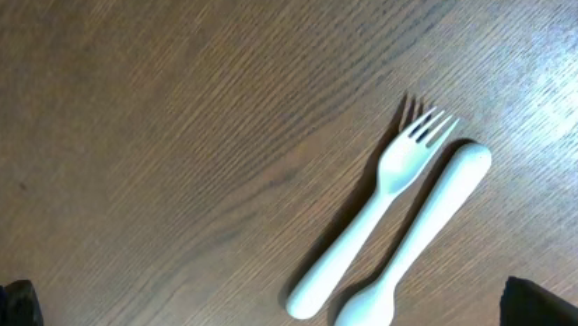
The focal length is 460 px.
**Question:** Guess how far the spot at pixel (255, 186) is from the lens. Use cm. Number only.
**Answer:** 26.8

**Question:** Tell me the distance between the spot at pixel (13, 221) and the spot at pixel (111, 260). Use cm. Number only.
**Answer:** 6.4

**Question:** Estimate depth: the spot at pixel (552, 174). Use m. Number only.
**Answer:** 0.276

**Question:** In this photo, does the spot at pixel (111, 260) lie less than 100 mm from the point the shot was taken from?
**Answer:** no

